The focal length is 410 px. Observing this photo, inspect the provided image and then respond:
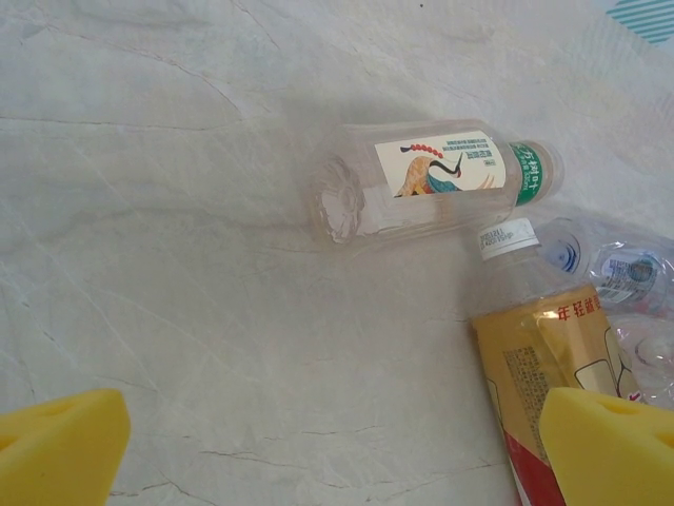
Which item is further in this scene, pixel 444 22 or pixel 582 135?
pixel 582 135

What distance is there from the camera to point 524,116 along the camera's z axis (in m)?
0.328

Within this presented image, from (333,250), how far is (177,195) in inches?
3.30

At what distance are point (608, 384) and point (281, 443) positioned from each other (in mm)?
154

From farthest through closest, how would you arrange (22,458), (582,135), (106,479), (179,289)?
(582,135) > (179,289) > (106,479) > (22,458)

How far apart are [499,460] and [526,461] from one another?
28 millimetres

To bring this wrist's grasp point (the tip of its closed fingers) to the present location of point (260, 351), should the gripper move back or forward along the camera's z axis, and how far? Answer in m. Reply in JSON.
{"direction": "forward", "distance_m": 0.102}

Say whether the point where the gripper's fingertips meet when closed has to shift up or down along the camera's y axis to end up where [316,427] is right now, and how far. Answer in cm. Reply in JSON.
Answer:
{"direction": "down", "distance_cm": 4.7}

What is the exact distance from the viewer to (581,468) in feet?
0.263

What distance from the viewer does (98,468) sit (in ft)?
0.269

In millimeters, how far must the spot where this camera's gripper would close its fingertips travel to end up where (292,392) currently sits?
109

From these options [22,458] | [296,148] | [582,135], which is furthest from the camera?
[582,135]

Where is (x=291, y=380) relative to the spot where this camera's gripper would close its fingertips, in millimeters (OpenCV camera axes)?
(-20, 25, 104)

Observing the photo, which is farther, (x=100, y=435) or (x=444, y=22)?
(x=444, y=22)

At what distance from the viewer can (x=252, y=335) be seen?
19.5 cm

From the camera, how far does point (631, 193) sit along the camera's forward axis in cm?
36.1

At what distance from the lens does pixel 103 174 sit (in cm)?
18.8

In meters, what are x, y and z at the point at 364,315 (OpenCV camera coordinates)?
(0.018, 0.033, 0.222)

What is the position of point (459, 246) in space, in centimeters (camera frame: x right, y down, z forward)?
(8.2, -0.5, 26.2)

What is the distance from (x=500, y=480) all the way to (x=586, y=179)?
246 millimetres

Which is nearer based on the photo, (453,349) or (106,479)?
(106,479)

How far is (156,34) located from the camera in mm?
218

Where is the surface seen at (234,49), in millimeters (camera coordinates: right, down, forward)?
(-55, -117, 235)

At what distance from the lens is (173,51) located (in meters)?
0.219

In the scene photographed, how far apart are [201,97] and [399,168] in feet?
0.377

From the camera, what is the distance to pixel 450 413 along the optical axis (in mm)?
226

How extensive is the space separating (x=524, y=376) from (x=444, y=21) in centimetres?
26.9
